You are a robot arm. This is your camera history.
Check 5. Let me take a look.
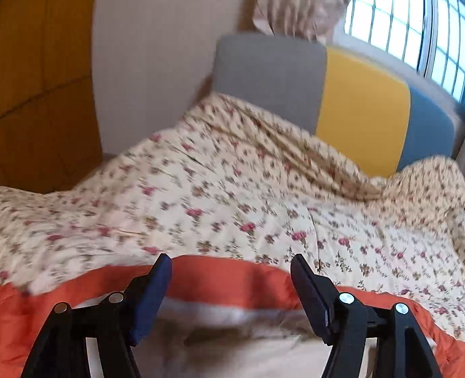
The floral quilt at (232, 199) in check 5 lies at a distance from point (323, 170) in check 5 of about 38 cm.
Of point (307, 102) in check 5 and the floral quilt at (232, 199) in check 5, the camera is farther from point (307, 102) in check 5.
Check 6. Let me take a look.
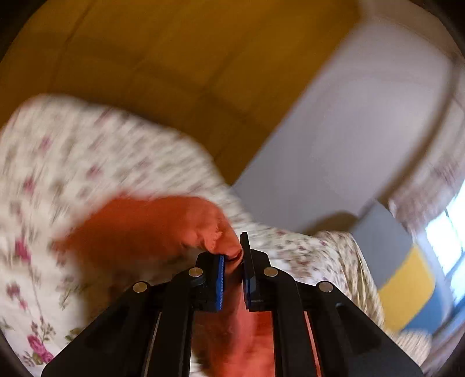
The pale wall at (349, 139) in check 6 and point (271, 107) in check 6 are 62 cm apart.
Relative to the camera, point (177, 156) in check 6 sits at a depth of 43 cm.
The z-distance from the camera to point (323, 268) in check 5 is 30 cm.
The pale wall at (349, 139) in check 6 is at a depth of 106 cm.
